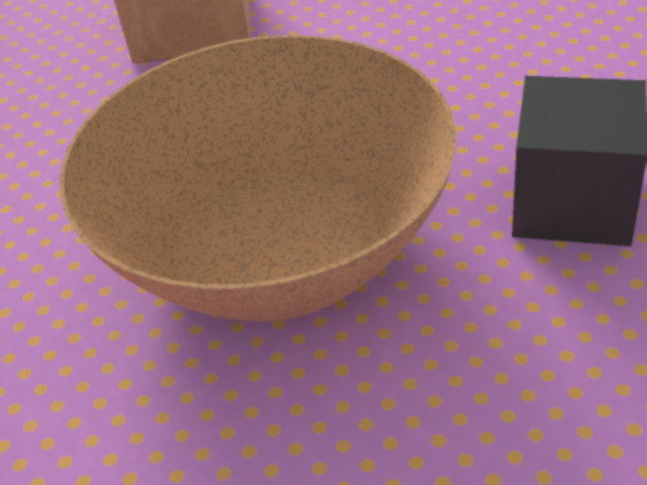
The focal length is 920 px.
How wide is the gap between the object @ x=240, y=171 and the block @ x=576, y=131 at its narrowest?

1.7 centimeters

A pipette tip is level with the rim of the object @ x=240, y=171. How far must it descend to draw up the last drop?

3.6 centimeters

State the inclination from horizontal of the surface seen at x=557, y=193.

90°

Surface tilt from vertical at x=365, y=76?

23°

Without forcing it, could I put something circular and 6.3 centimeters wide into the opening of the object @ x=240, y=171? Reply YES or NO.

YES

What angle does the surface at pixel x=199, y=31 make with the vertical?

0°

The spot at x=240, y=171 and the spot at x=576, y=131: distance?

10.6 centimeters

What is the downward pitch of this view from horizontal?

44°

